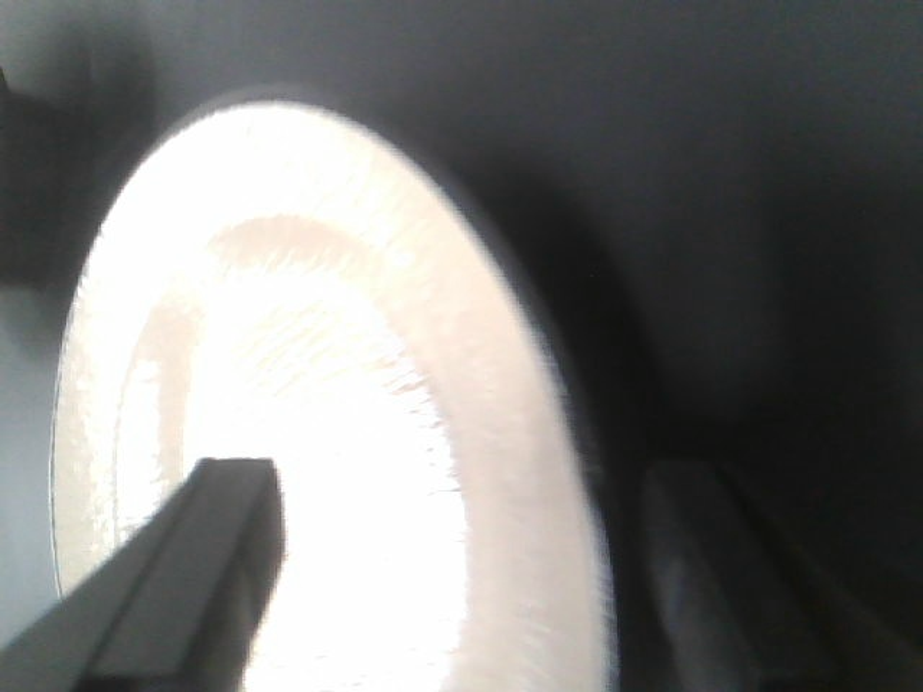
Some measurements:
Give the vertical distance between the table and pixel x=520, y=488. 2.8 centimetres.
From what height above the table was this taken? 14.3 centimetres.
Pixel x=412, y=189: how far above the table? 3.9 centimetres.
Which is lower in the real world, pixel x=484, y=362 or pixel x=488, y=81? Pixel x=488, y=81.
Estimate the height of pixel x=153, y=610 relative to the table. 10.7 centimetres.
